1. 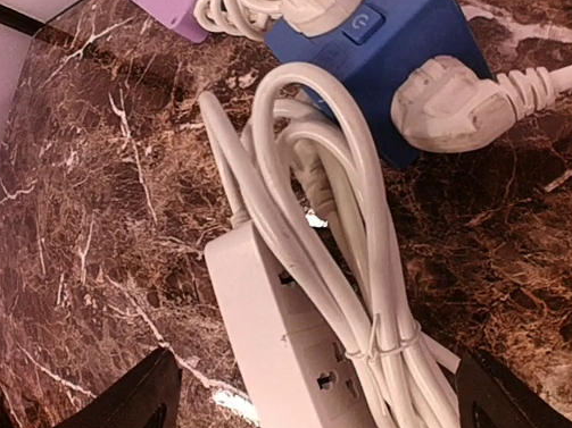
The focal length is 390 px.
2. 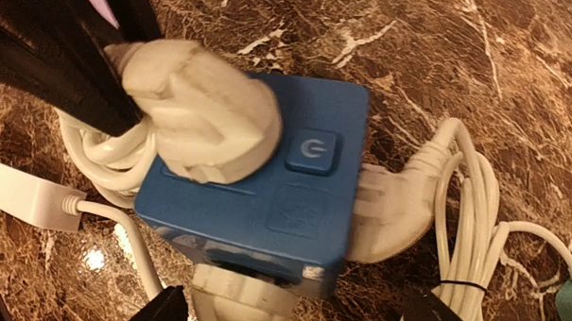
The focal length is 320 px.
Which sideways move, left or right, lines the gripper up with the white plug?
Left
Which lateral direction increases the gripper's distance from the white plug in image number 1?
Left
